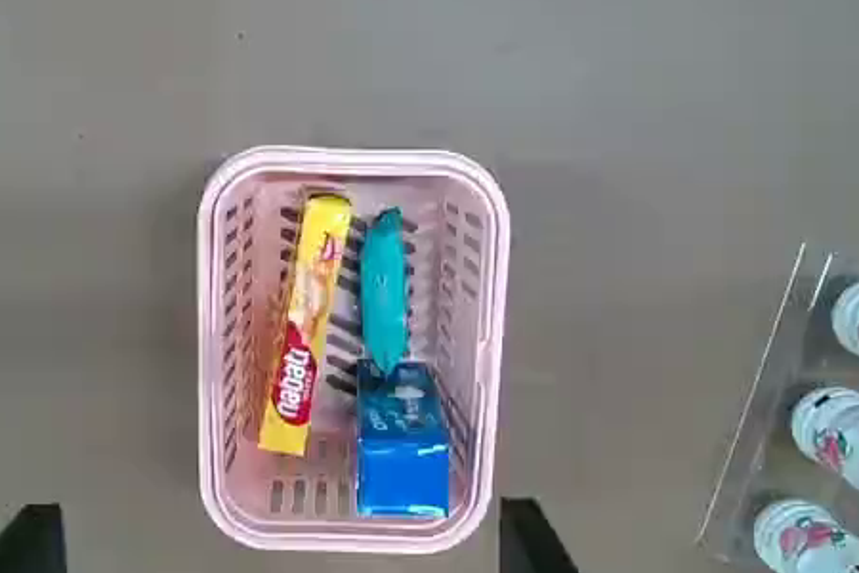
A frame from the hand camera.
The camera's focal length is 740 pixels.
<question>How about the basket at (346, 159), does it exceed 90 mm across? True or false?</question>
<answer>True</answer>
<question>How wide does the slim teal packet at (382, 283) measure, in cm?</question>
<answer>Probably around 3.8 cm.</answer>
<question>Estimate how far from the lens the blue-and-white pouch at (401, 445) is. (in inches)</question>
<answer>18.9 in from the camera.</answer>
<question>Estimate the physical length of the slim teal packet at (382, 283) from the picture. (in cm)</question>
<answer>Maybe 12.8 cm.</answer>
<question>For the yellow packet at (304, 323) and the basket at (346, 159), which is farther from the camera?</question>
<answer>The yellow packet, by depth.</answer>
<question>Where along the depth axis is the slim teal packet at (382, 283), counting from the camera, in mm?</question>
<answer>It's 589 mm away.</answer>
